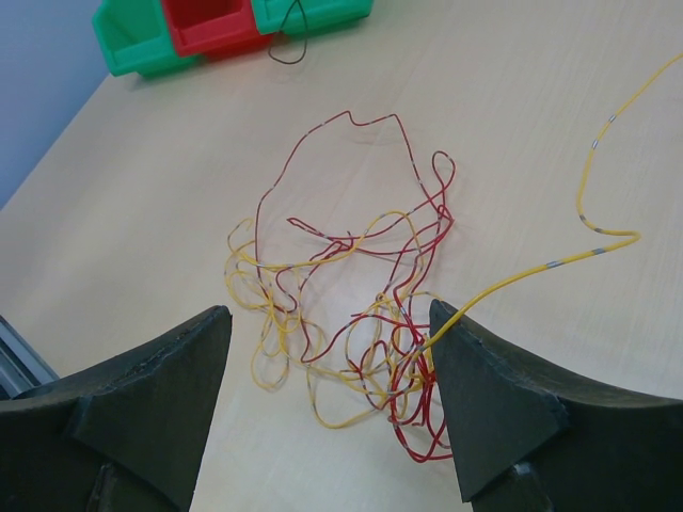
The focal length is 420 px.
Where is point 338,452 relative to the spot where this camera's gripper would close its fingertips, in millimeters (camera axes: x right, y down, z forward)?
(2, 93, 95)

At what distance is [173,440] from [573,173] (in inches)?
10.42

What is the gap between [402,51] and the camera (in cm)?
37.9

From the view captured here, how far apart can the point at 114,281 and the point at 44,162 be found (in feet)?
1.028

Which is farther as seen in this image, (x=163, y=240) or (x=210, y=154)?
(x=210, y=154)

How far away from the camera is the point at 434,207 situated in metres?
0.291

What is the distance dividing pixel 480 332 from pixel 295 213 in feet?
0.822

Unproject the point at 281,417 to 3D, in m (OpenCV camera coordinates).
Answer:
(-0.040, 0.101, 0.268)

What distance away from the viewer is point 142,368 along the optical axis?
89mm

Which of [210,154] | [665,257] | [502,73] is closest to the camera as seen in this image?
[665,257]

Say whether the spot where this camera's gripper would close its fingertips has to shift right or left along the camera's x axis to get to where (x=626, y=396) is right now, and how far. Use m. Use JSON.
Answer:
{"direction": "right", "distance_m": 0.053}

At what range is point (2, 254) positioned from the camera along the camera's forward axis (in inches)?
20.24

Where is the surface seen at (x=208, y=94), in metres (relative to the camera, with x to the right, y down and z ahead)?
(-0.155, -0.189, 0.482)

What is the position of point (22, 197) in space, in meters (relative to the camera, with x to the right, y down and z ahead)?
(-0.432, -0.083, 0.562)

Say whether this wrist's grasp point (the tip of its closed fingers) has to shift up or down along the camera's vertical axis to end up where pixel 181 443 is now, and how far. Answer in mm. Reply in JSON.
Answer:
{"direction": "down", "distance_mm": 27}

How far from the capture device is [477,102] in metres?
0.318

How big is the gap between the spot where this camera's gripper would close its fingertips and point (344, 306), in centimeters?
13.8

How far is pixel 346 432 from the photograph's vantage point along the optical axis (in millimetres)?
248

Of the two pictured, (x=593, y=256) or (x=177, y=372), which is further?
(x=593, y=256)

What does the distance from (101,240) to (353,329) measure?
0.314 meters

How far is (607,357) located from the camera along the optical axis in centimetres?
21.1

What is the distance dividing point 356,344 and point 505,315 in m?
0.092

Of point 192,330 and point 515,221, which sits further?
point 515,221

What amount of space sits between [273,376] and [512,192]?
19.9 centimetres

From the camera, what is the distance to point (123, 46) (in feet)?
1.794

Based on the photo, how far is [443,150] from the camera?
311mm

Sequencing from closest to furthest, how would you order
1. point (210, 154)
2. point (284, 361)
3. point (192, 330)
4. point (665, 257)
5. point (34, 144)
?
point (192, 330) < point (665, 257) < point (284, 361) < point (210, 154) < point (34, 144)
